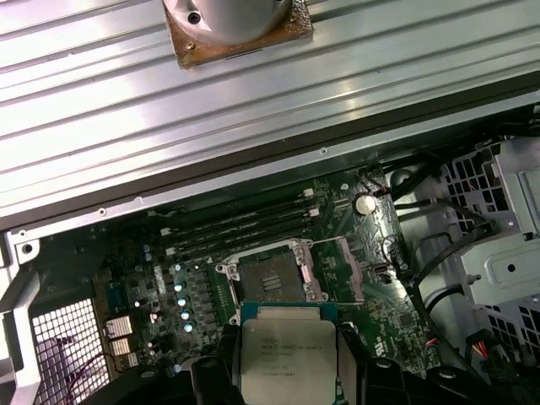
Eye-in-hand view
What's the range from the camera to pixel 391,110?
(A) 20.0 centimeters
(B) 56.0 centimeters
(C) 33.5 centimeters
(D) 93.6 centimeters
A
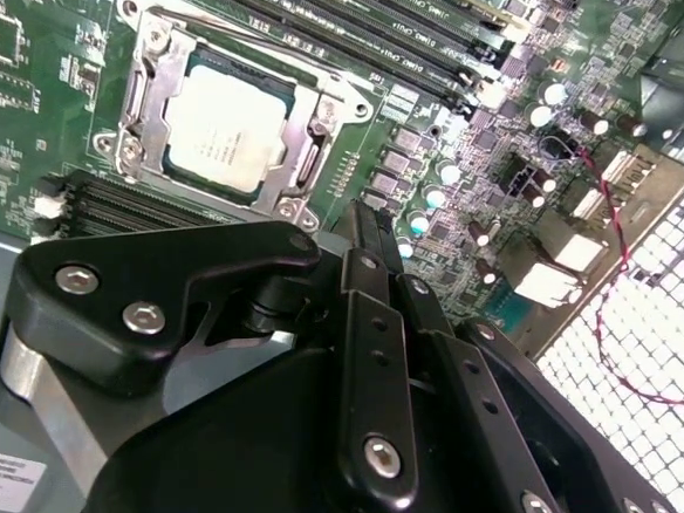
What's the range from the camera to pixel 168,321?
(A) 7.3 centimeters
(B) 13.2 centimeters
A
